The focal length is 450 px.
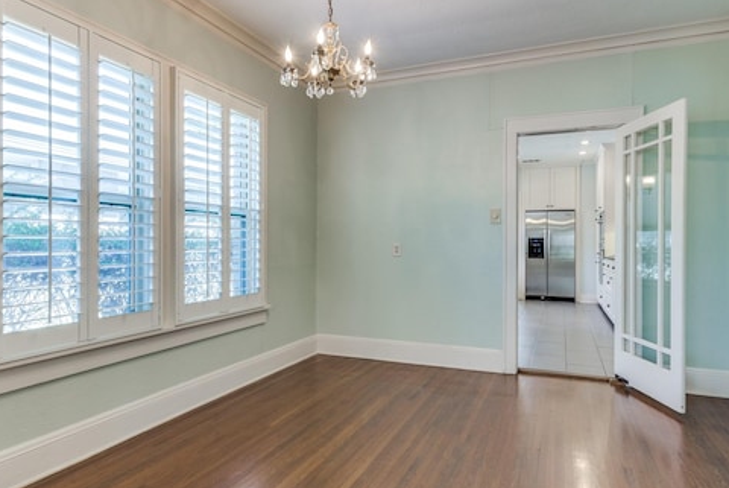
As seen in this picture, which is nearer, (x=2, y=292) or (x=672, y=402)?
(x=2, y=292)

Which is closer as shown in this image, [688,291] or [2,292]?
[2,292]

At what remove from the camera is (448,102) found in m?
4.46

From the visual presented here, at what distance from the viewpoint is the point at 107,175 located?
2.62 metres

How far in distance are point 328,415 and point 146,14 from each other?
2960 millimetres

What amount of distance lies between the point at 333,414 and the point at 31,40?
2.83m

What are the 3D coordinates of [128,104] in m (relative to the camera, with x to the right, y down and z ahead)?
(-1.44, -0.86, 2.76)

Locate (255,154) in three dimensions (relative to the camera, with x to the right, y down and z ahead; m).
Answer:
(-0.94, -0.78, 3.93)

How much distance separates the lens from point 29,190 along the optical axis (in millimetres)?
2215

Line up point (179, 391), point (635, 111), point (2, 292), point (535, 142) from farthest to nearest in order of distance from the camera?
1. point (535, 142)
2. point (635, 111)
3. point (179, 391)
4. point (2, 292)

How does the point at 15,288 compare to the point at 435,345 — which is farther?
the point at 435,345

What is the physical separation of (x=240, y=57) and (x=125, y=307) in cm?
223

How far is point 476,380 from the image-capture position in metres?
4.04

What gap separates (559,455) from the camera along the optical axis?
2641 mm

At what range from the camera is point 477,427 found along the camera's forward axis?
303cm

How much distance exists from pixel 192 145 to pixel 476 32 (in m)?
2.46

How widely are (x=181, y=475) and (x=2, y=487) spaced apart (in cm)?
79

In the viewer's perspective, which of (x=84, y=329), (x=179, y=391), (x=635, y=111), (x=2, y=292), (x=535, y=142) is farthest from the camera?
(x=535, y=142)

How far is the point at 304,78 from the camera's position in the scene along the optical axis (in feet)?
8.20

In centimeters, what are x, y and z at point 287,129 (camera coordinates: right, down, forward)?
(-76, -113, 445)

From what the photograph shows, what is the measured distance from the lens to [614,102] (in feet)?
12.8

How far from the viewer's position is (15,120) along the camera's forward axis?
215cm

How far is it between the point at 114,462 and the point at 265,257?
6.41 feet
